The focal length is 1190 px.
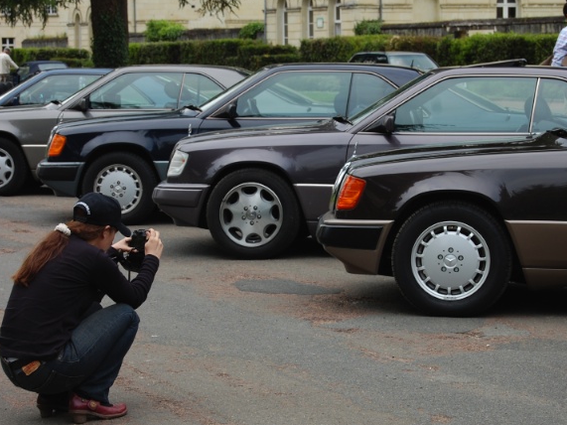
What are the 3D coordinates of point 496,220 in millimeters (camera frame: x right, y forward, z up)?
(1434, 8000, -57)

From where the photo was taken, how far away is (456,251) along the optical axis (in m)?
7.99

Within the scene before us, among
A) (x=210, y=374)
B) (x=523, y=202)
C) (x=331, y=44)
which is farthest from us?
(x=331, y=44)

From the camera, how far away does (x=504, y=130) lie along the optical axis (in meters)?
9.60

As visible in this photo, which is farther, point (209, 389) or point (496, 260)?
point (496, 260)

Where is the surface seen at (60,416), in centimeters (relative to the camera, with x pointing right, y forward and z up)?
(-112, 598, -102)

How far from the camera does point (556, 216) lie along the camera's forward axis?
308 inches

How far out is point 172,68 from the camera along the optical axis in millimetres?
14375

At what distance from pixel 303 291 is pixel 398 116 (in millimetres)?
1727

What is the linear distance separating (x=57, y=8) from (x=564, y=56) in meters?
16.9

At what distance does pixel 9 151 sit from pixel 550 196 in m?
9.58

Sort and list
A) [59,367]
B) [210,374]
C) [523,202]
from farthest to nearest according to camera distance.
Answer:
[523,202] > [210,374] > [59,367]

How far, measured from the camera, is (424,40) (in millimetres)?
43185

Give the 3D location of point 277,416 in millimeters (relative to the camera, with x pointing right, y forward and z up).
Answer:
(-29, 5845, -1005)

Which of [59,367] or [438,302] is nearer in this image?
[59,367]

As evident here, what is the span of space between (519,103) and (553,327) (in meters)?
2.39

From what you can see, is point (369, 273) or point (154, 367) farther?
point (369, 273)

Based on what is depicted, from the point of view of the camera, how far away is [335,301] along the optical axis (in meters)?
8.78

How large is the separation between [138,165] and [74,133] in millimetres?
771

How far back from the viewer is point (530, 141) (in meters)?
8.52

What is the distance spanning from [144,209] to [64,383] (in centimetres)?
724

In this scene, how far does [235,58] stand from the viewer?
173 feet

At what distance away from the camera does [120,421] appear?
5842 millimetres
